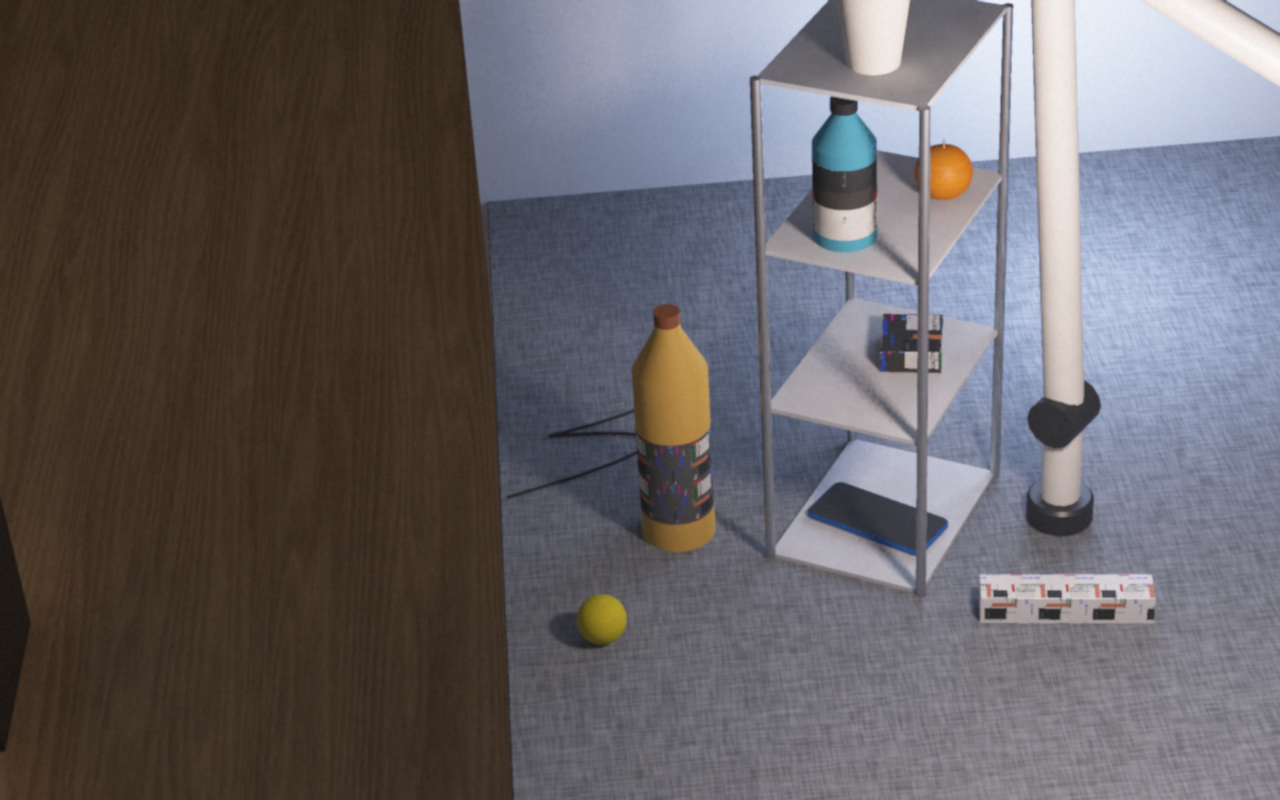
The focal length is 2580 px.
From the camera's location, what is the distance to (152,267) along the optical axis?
524.7 centimetres

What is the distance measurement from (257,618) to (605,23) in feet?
4.103

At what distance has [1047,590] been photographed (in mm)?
2908

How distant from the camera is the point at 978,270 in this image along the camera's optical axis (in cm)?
355.0

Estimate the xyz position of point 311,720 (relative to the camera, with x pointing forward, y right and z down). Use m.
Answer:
(4.065, -0.518, 0.505)

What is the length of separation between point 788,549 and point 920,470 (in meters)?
0.247

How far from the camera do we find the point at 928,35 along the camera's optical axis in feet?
9.028

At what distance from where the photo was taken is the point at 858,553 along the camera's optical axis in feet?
9.955

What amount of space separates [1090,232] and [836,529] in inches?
30.59

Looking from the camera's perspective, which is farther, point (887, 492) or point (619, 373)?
point (619, 373)

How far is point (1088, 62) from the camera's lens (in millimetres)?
3724

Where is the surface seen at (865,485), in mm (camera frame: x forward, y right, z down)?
(3145, 275, 104)

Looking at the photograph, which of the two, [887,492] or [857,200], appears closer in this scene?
[857,200]

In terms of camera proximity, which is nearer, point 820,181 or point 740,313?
point 820,181

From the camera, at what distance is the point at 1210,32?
8.674ft

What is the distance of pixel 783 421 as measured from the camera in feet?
10.749

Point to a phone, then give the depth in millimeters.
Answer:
(874,517), 3077 millimeters

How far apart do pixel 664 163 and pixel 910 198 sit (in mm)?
932

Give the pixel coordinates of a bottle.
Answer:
(673, 437)
